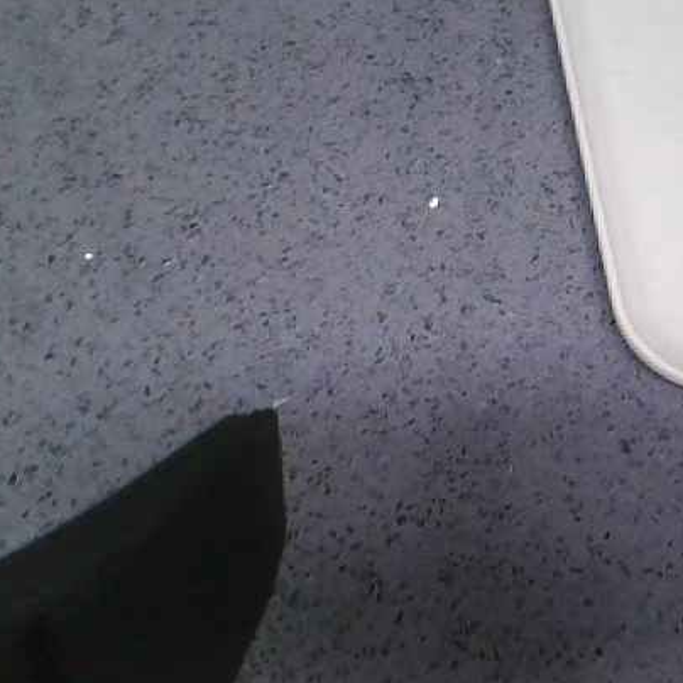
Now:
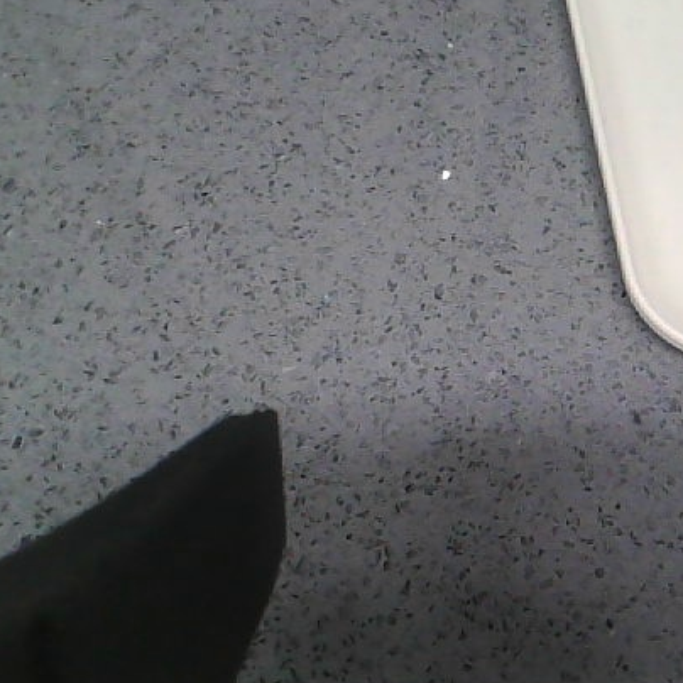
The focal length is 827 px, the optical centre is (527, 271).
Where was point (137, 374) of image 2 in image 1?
[130, 409]
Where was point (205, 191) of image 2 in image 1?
[193, 223]
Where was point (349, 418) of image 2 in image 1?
[340, 451]
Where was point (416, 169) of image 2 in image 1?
[404, 197]
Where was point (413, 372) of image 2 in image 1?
[403, 404]
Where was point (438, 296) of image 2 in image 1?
[428, 327]
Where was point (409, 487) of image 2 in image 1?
[401, 519]
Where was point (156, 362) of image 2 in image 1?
[148, 397]
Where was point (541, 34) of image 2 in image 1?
[529, 56]
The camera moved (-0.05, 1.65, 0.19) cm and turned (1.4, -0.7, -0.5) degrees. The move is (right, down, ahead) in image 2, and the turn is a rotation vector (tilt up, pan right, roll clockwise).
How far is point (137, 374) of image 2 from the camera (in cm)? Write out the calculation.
Match in image 1: (130, 409)
Lens distortion: small
With the camera's turn undone = (130, 409) rotated by (-1.4, 0.7, 0.5) degrees = (139, 426)
Parallax in y = 426 - 374 = 52 px
Pixels from centre = 426 - 271 = 155 px
Depth = (focal length × move down - pixels from centre × move ahead) / parallax = (827 × 1.65 - 155 × 0.19) / 52 = (1364.55 - 29.45) / 52 = 1335.1 / 52 = 25.7 cm
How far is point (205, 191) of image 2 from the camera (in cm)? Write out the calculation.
Match in image 1: (193, 223)
Lens distortion: small
With the camera's turn undone = (193, 223) rotated by (-1.4, 0.7, 0.5) degrees = (205, 241)
Parallax in y = 241 - 191 = 50 px
Pixels from centre = 241 - 271 = -30 px
Depth = (focal length × move down - pixels from centre × move ahead) / parallax = (827 × 1.65 - (-30) × 0.19) / 50 = (1364.55 - (-5.7)) / 50 = 1370.25 / 50 = 27.4 cm
